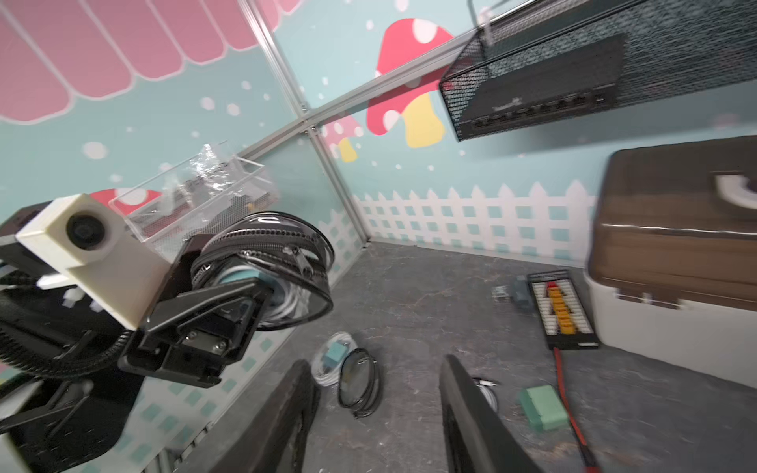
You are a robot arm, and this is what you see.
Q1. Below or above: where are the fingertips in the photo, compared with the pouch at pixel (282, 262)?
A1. Below

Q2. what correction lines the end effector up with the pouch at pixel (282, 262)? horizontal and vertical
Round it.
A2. Left 5 cm and up 0 cm

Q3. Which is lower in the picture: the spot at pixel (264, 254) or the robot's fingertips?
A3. The robot's fingertips

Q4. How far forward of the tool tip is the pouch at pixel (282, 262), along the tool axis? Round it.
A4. 7 cm

